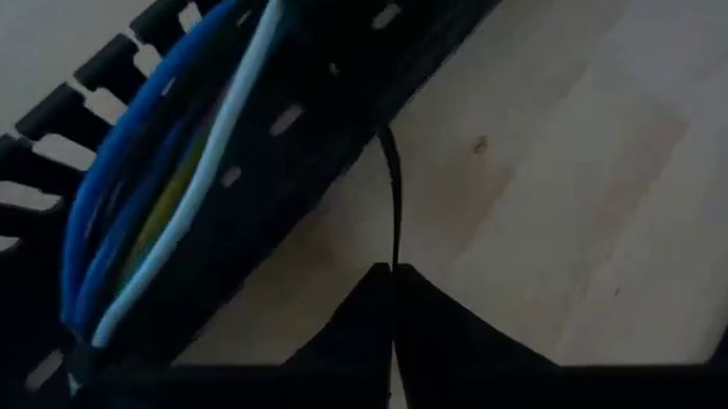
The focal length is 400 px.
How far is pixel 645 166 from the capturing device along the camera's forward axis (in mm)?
145

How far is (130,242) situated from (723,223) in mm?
192

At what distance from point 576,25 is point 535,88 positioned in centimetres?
3.1

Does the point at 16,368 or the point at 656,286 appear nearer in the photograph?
the point at 16,368

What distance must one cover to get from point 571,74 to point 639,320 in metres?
0.09

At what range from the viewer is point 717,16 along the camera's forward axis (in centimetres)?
15.8

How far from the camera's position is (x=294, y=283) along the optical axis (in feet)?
0.41

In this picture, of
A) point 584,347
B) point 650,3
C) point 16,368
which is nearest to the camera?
point 16,368

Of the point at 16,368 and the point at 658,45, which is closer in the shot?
the point at 16,368

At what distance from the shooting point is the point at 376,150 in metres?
0.13

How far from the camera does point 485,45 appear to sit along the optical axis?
143 millimetres

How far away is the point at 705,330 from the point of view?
14.0 centimetres

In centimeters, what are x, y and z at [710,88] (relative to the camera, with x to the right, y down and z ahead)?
(13.1, -4.4, 15.3)

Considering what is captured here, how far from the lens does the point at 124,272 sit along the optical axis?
83 millimetres

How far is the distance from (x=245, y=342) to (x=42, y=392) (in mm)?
54

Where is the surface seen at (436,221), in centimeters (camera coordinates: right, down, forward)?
(2.4, 0.6, 13.2)

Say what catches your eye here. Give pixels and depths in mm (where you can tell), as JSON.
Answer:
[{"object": "slotted duct", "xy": [106, 84]}, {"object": "thin black ziptie", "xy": [396, 206], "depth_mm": 131}]

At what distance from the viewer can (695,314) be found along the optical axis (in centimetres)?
14.1
